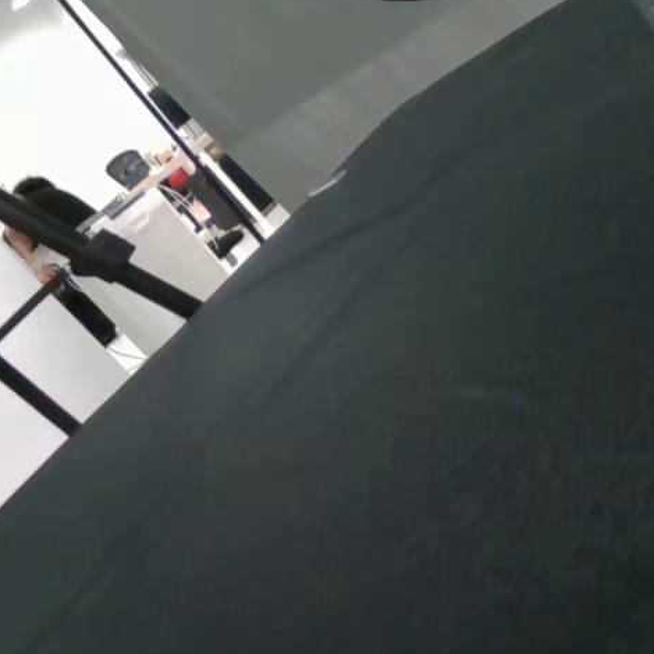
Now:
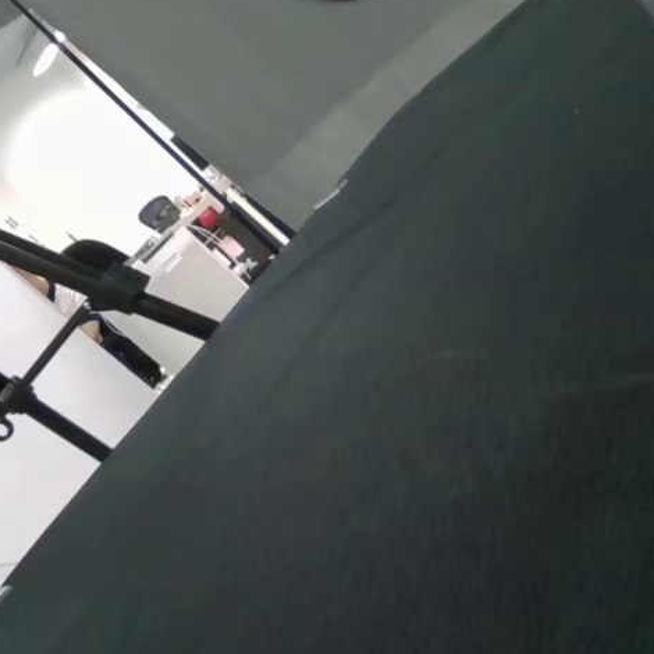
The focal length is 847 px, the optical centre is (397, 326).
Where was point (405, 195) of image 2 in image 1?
[414, 202]
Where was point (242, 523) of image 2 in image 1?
[243, 537]
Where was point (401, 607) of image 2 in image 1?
out of view
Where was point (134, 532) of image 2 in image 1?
[114, 522]
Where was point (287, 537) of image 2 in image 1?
[297, 563]
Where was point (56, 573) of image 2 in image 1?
[22, 552]
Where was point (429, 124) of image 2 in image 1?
[437, 127]
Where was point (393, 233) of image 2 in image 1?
[402, 241]
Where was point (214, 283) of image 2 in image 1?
[181, 248]
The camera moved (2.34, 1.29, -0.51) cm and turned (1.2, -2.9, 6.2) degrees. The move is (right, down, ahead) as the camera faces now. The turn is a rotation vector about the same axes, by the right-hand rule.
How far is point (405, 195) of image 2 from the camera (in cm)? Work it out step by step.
Match in image 1: (414, 202)
Lens distortion: small
With the camera's turn undone = (414, 202) rotated by (-1.2, 2.9, -6.2) degrees = (444, 216)
Parallax in x = 444 − 405 = 39 px
Pixels from centre = 444 − 397 = 47 px
Depth = (focal length × move right − pixels from centre × move ahead) ÷ parallax = (847 × 2.34 − 47 × (-0.51)) ÷ 39 = (1981.98 − (-23.97)) ÷ 39 = 2005.95 ÷ 39 = 51.4 cm
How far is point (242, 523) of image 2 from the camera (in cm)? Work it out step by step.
Match in image 1: (243, 537)
Lens distortion: small
With the camera's turn undone = (243, 537) rotated by (-1.2, 2.9, -6.2) degrees = (311, 567)
Parallax in x = 311 − 242 = 69 px
Pixels from centre = 311 − 397 = -86 px
Depth = (focal length × move right − pixels from centre × move ahead) ÷ parallax = (847 × 2.34 − (-86) × (-0.51)) ÷ 69 = (1981.98 − 43.86) ÷ 69 = 1938.12 ÷ 69 = 28.1 cm
